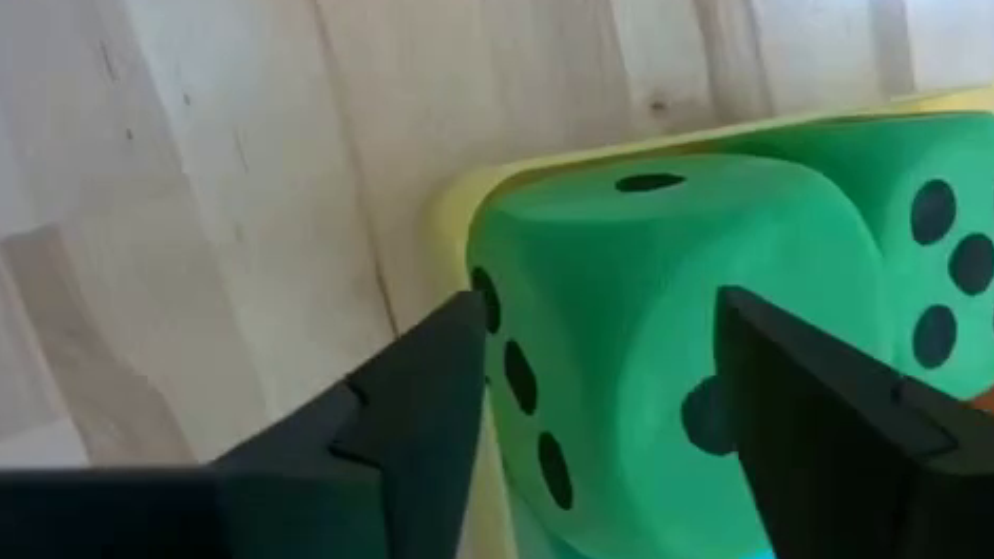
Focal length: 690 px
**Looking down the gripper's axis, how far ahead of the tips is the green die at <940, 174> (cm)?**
Close to 7.0 centimeters.

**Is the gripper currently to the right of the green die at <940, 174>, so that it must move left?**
no

